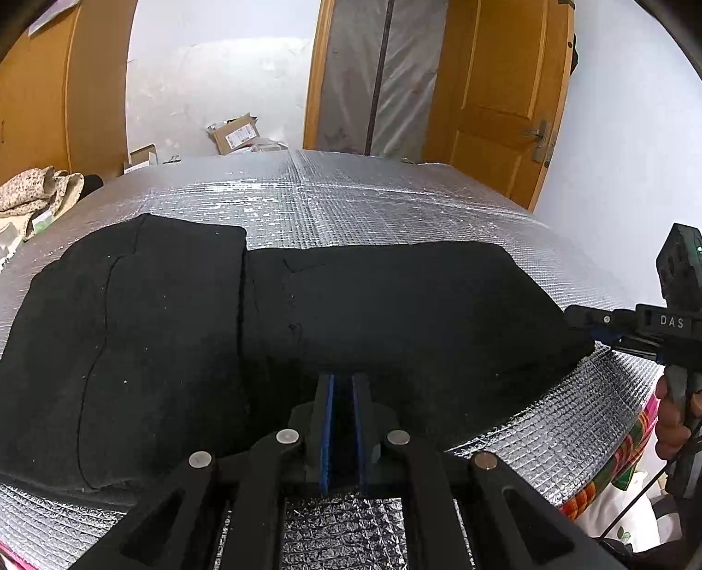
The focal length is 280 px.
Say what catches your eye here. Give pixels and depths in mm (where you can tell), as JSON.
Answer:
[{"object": "wooden door", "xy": [499, 89], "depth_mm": 958}, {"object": "colourful patterned cloth", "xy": [624, 449]}, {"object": "black garment", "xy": [265, 324], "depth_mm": 139}]

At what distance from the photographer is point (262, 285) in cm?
16.6

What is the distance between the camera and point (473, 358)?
14.4 centimetres

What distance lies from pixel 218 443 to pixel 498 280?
0.222 metres

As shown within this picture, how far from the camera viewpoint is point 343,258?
0.657 ft

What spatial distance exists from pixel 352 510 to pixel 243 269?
147 mm

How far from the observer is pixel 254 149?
1.083 meters

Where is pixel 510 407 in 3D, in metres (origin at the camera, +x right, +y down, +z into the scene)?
(0.086, 0.064, 0.125)

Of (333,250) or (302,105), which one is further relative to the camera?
(302,105)

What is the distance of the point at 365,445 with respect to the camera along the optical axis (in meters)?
0.071

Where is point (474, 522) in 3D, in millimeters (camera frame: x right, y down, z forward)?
(32, 59, 47)

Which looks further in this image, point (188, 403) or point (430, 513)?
point (188, 403)

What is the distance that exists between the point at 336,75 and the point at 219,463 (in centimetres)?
182.5

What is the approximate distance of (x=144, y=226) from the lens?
0.155m

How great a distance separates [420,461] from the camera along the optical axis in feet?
0.204

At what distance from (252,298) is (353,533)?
0.425ft

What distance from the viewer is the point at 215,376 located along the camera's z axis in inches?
4.13
